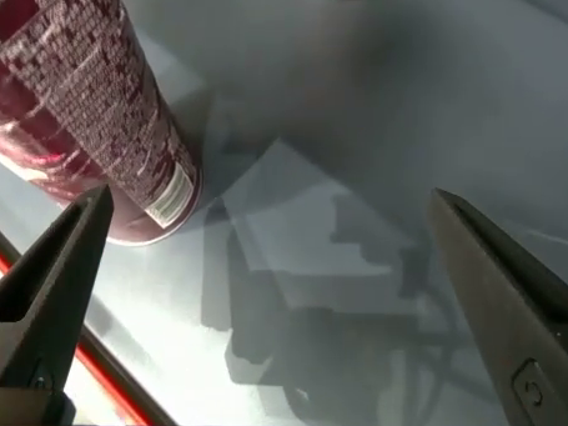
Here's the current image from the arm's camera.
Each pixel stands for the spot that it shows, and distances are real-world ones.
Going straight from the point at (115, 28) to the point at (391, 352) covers 179 mm.
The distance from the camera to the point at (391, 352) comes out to 201 mm.
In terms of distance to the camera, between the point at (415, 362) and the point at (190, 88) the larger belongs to the point at (190, 88).
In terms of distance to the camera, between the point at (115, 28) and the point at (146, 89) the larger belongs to the point at (146, 89).
